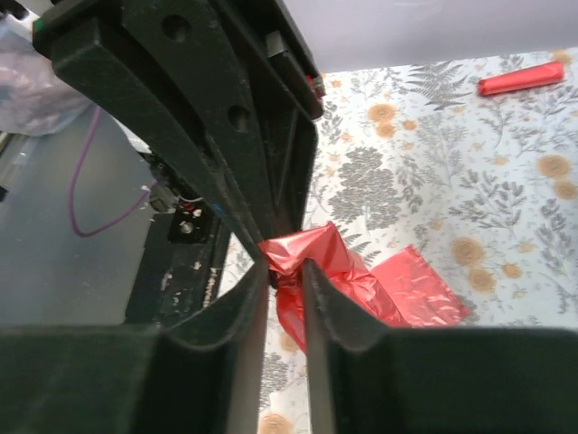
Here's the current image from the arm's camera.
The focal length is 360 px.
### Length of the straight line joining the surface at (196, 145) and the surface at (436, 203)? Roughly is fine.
It's about 45 centimetres.

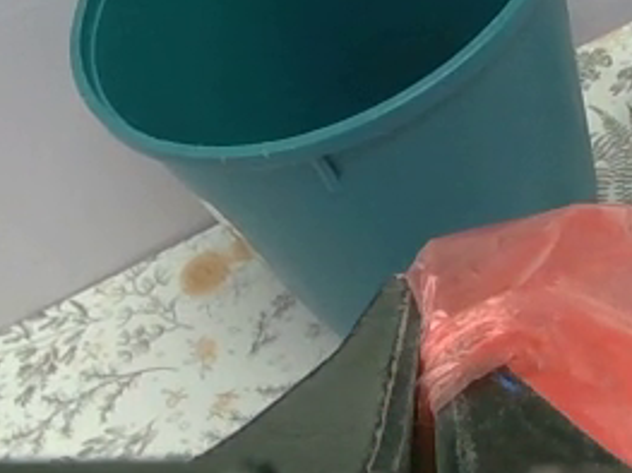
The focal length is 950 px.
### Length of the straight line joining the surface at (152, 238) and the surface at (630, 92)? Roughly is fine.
It's about 38 centimetres.

